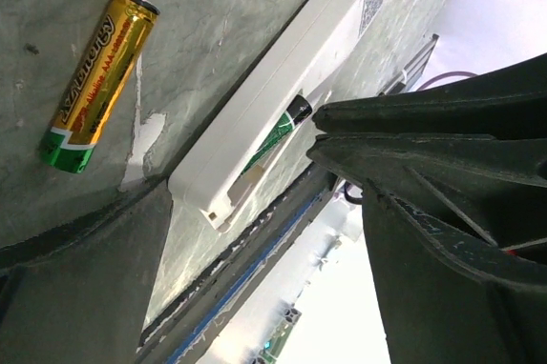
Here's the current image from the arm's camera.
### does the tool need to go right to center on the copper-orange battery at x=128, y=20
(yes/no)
No.

